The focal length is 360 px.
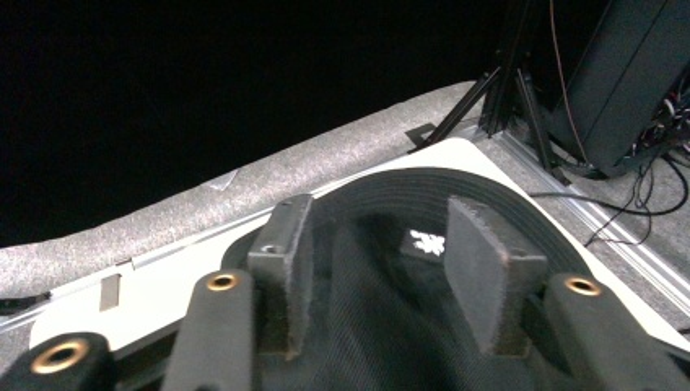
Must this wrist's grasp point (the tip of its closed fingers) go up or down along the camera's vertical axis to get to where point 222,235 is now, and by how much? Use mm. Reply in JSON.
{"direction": "down", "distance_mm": 45}

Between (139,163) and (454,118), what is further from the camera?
(454,118)

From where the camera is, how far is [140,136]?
3.102 feet

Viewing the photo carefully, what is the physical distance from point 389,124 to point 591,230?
786 mm

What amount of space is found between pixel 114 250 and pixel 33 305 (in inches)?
9.11

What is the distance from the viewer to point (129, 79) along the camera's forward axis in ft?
2.763

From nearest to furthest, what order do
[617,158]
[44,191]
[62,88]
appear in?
[62,88], [44,191], [617,158]

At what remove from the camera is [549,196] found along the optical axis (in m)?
1.237

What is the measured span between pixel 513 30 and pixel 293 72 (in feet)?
2.392

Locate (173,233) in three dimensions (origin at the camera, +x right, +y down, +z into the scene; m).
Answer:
(-0.565, 0.127, 1.165)

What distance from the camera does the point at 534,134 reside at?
1300 millimetres

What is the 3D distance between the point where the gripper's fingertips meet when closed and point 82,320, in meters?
0.447

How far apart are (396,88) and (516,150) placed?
1.836 feet

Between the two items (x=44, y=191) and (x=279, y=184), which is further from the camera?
(x=279, y=184)

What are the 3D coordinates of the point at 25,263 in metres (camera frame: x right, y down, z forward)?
(-0.940, 0.200, 1.035)

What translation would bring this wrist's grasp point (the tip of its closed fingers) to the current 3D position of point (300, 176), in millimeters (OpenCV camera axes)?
(-168, -73, 1169)

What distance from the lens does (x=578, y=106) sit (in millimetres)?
1172

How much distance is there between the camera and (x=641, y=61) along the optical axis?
0.970 metres

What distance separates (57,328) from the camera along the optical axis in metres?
0.401

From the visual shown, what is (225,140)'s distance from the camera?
1073mm

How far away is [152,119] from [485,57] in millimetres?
1114

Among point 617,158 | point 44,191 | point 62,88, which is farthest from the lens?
point 617,158

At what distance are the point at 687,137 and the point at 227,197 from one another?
160.2 cm

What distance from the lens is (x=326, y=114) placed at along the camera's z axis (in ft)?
3.829

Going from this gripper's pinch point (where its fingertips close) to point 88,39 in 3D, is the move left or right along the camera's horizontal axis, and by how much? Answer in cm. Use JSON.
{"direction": "left", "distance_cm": 55.9}

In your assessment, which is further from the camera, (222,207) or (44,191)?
(222,207)

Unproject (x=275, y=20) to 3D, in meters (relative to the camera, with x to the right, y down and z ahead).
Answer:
(-0.174, -0.444, 0.896)
